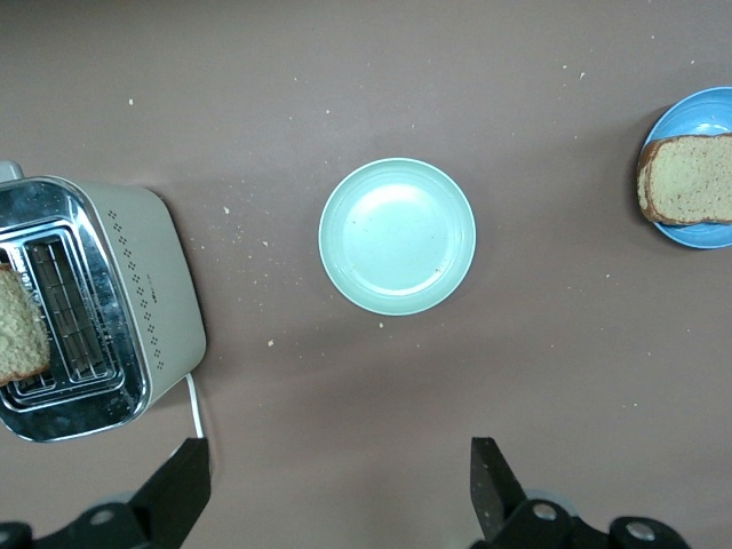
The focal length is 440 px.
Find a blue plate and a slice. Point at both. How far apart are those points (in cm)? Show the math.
Blue plate: pixel (397, 223), depth ≈ 57.3 cm
Slice: pixel (684, 170), depth ≈ 53.7 cm
Gap in the image plane ≈ 35.5 cm
Depth gap = 57.3 - 53.7 = 3.6 cm
Total distance = sqrt(gap in the image plane^2 + depth gap^2) = sqrt(35.5^2 + 3.6^2) = 35.7 cm
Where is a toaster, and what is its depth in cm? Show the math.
Position in the image: (95, 251)
Edge pixels: (102, 184), (102, 429)
Apparent span = 429 - 184 = 245 px
Actual span ≈ 24.1 cm
Depth = focal length * actual span / apparent span = 440 * 24.1 / 245 = 43.3 cm
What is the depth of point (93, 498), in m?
0.631
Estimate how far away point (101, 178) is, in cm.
56.7
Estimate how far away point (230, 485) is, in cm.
63.0
